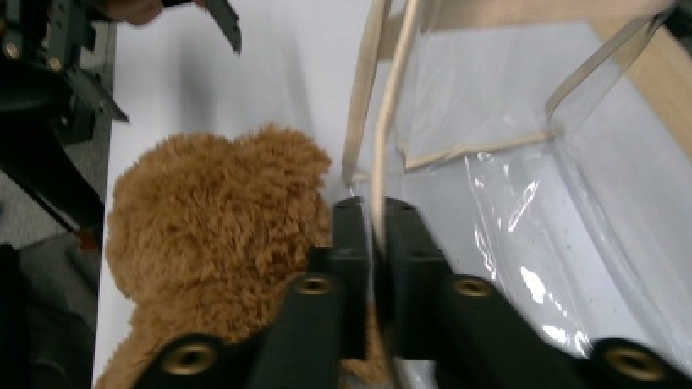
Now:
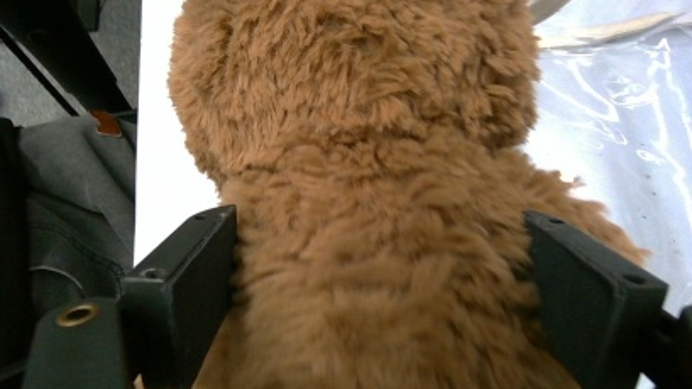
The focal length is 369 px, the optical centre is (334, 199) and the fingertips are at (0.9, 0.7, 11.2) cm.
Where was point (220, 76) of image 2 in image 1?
[126, 253]
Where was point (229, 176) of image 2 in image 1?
[138, 303]
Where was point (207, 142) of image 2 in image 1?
[125, 284]
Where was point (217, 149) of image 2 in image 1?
[130, 289]
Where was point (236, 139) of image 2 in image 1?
[138, 284]
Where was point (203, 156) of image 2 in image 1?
[126, 287]
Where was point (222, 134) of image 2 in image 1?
[131, 281]
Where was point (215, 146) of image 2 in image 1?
[129, 287]
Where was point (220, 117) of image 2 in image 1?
[128, 273]
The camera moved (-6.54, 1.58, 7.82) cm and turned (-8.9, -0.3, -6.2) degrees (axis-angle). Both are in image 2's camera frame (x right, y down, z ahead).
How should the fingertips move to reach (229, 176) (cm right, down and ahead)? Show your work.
In image 1: (138, 303)
Lens distortion: small
Without the rotation = (138, 303) rotated by (8.9, 0.3, 6.2) degrees = (139, 222)
Shift in x = 139 - 229 = -90 px
Pixels from centre = 139 - 334 = -195 px
Depth = (focal length × move right - pixels from centre × move ahead) / shift = (369 × (-6.54) - (-195) × 7.82) / (-90) = (-2413.26 - (-1524.9)) / (-90) = -888.36 / (-90) = 9.9 cm
Right of the camera = (x - centre x) × depth / focal length = (229 - 334) × 9.9 / 369 = -2.8 cm
Down from the camera = (y - centre y) × depth / focal length = (176 - 199) × 9.9 / 369 = -0.6 cm
From the fingertips = (right, down, depth) - fingertips = (-2.8, -0.6, 9.9) - (0.9, 0.7, 11.2) = (-3.7, -1.3, -1.3) cm
Would closing now pinch that exact spot? maybe
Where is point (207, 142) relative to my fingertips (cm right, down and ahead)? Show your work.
In image 1: (125, 284)
Lens distortion: small
Without the rotation = (125, 284) rotated by (8.9, 0.3, 6.2) degrees = (127, 203)
Shift in x = 127 - 207 = -80 px
Pixels from centre = 127 - 334 = -207 px
Depth = (focal length × move right - pixels from centre × move ahead) / shift = (369 × (-6.54) - (-207) × 7.82) / (-80) = (-2413.26 - (-1618.74)) / (-80) = -794.52 / (-80) = 9.9 cm
Right of the camera = (x - centre x) × depth / focal length = (207 - 334) × 9.9 / 369 = -3.4 cm
Down from the camera = (y - centre y) × depth / focal length = (142 - 199) × 9.9 / 369 = -1.5 cm
From the fingertips = (right, down, depth) - fingertips = (-3.4, -1.5, 9.9) - (0.9, 0.7, 11.2) = (-4.3, -2.2, -1.3) cm
Would closing now pinch that exact spot? no
